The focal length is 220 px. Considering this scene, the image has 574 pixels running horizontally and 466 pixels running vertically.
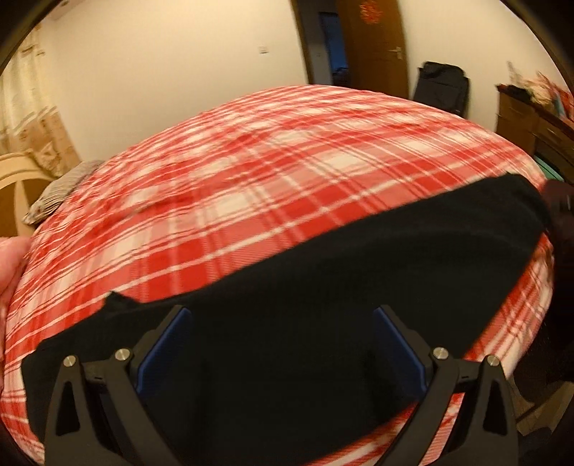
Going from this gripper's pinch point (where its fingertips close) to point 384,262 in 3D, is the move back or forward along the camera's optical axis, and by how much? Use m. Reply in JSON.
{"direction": "forward", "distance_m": 0.030}

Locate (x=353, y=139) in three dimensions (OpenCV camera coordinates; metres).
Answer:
(0.131, -0.190, 0.349)

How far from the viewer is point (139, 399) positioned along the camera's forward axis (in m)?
0.044

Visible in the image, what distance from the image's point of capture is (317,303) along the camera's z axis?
15.0 centimetres

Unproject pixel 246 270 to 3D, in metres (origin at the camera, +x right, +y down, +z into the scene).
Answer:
(-0.028, 0.021, 0.177)

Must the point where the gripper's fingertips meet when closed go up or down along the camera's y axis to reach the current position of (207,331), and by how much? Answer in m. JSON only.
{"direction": "down", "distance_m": 0.029}

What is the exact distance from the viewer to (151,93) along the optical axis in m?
1.345

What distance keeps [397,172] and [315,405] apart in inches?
10.96

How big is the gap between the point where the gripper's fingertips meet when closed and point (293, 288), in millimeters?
30

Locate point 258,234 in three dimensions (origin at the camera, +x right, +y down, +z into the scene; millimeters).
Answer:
(-23, -11, 226)

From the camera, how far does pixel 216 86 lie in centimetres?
162.9

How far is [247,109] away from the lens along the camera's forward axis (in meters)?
0.799

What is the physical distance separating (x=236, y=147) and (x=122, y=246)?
316 mm

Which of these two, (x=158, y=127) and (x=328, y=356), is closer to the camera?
(x=328, y=356)

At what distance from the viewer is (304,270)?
165 millimetres

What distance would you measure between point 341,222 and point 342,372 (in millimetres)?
140

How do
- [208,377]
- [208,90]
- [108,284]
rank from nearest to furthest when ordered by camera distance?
[208,377] < [108,284] < [208,90]

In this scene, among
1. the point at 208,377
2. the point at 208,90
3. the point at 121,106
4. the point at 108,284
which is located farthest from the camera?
the point at 208,90

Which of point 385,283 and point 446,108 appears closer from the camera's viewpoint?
point 385,283

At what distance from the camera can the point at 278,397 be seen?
11.0 cm

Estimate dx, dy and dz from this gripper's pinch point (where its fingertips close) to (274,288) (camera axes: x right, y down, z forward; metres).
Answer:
(-0.004, -0.003, 0.030)

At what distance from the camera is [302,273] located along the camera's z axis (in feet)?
0.539

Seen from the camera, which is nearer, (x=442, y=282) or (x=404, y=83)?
(x=442, y=282)

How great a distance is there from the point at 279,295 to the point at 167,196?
0.286 meters

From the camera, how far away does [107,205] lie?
39.4 centimetres

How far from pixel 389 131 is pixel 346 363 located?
43.9cm

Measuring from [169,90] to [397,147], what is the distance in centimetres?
203.7
